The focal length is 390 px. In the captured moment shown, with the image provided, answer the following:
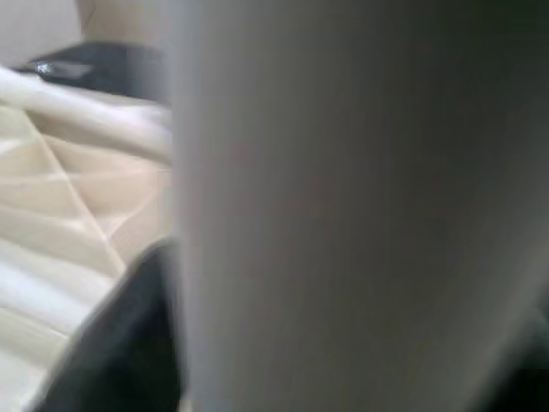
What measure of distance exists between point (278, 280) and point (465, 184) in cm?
2.6

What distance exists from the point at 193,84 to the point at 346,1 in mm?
21

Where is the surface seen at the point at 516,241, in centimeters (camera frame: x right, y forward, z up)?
(3.2, 5.2, -0.5)

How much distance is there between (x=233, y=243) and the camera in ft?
0.18

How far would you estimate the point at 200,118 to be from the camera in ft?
0.17

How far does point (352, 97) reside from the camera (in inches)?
1.70

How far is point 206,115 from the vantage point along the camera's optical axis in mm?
50

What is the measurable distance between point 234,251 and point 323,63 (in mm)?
28

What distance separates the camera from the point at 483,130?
0.04m

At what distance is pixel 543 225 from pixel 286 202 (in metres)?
0.04

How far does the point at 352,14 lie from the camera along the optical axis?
0.04 meters

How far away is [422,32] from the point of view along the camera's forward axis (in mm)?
40

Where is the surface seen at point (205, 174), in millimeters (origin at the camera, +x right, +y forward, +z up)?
(-10, 54, 4)

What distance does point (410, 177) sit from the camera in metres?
0.04

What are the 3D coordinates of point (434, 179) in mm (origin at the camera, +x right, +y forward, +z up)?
(19, 46, 3)

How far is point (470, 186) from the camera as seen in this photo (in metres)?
0.05

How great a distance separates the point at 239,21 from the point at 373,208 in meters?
0.03

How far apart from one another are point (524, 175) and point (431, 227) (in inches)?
0.50
